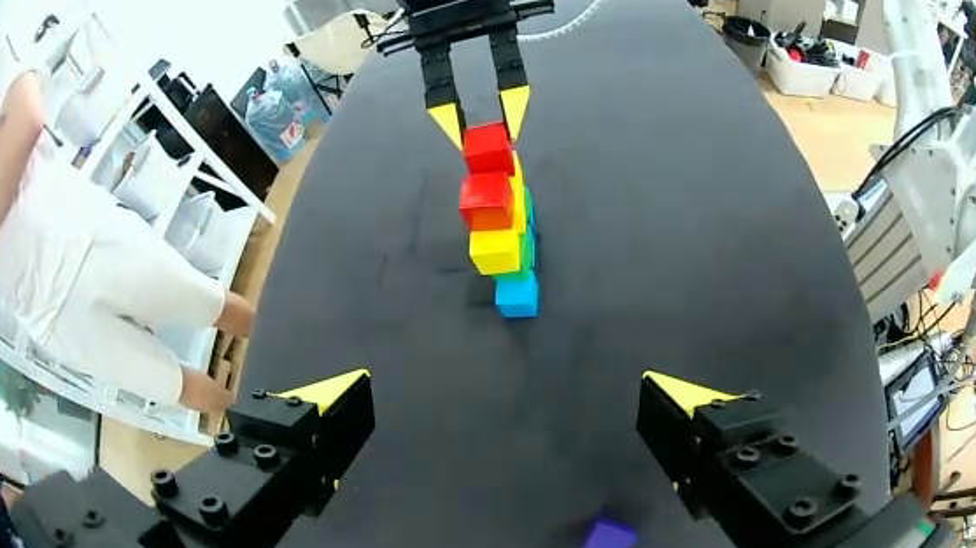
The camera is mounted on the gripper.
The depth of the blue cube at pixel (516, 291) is 11.6 inches.
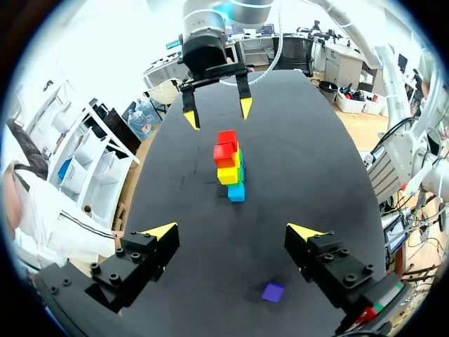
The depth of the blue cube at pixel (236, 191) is 11.6 inches.
